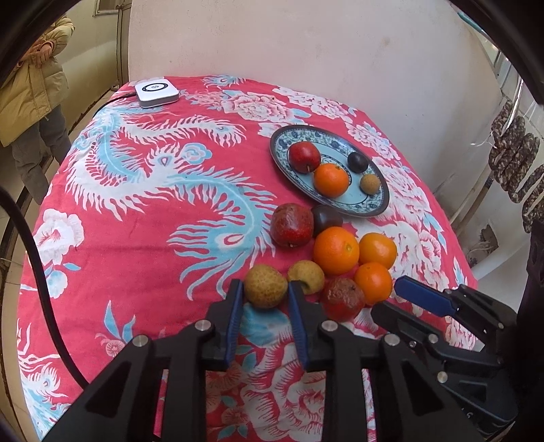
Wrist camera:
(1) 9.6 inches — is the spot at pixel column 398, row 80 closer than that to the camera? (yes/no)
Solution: No.
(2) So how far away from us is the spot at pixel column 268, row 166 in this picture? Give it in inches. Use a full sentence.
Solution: Judging by eye, the spot at pixel column 268, row 166 is 7.8 inches from the camera.
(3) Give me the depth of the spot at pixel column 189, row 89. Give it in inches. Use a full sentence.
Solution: The spot at pixel column 189, row 89 lies at roughly 10.8 inches from the camera.
